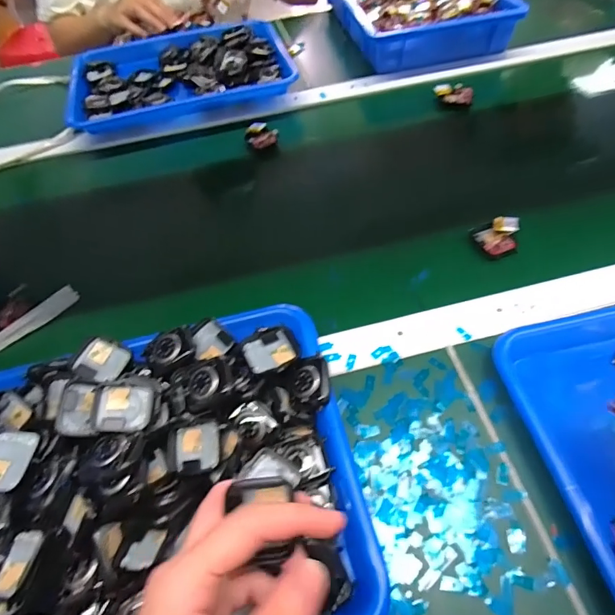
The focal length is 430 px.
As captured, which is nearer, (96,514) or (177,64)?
(96,514)

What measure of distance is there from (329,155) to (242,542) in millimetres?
694

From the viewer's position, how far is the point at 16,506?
29.2cm

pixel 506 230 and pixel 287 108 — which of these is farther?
pixel 287 108

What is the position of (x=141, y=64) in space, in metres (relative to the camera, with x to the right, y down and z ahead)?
(-0.265, -0.388, 0.678)

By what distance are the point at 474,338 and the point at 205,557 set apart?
29.2cm

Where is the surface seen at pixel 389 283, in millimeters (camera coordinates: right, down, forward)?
(109, -33, 566)

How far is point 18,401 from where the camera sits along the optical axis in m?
0.339

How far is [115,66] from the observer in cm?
66.7

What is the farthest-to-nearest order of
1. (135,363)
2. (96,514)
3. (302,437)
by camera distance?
(135,363), (302,437), (96,514)

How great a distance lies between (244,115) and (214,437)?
496 millimetres

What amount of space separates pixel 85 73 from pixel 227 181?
1.473ft

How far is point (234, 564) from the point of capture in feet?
0.619

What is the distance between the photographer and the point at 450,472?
32.7 cm

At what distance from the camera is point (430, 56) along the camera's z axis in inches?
25.43

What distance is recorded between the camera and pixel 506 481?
12.60 inches

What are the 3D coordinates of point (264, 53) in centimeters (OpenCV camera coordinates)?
(-6.5, -38.7, 64.5)

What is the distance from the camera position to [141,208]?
2.363 ft

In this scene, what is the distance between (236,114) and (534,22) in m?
0.572

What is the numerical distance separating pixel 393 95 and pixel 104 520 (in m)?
0.683

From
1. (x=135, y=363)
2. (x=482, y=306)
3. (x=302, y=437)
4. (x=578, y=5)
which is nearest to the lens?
(x=302, y=437)

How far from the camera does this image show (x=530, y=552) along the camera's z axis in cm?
29.4

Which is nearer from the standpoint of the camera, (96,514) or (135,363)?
(96,514)
